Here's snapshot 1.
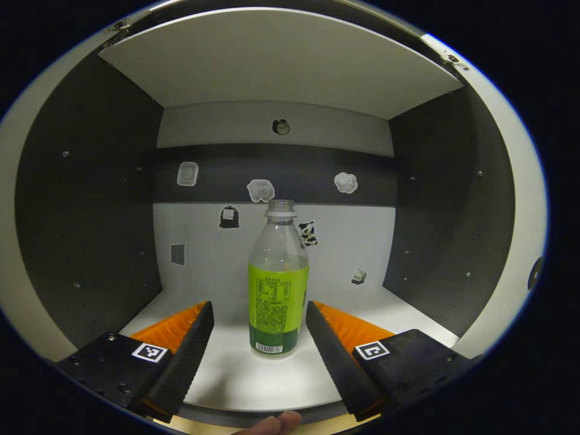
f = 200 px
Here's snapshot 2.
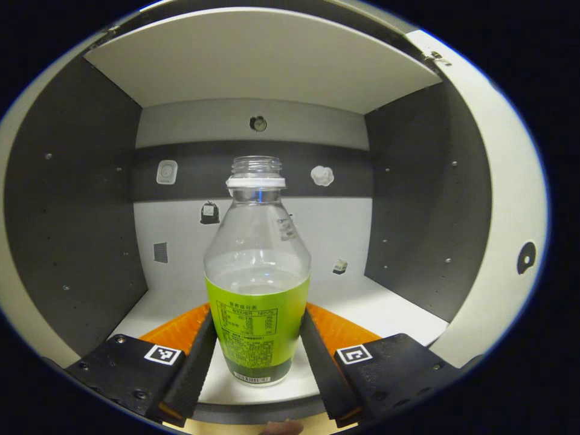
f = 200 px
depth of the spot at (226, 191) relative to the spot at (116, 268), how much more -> roughly 11.9cm
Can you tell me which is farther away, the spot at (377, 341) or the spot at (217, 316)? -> the spot at (217, 316)
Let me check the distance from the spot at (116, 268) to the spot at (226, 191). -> roughly 23.6cm
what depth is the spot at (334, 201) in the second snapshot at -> roughly 38.0cm
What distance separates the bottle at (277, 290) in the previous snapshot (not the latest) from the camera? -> roughly 16.0cm
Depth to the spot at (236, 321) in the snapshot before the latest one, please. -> roughly 25.5cm
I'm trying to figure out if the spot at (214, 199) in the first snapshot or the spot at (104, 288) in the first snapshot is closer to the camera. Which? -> the spot at (104, 288) in the first snapshot
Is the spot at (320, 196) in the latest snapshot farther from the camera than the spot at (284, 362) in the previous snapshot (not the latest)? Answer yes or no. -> yes
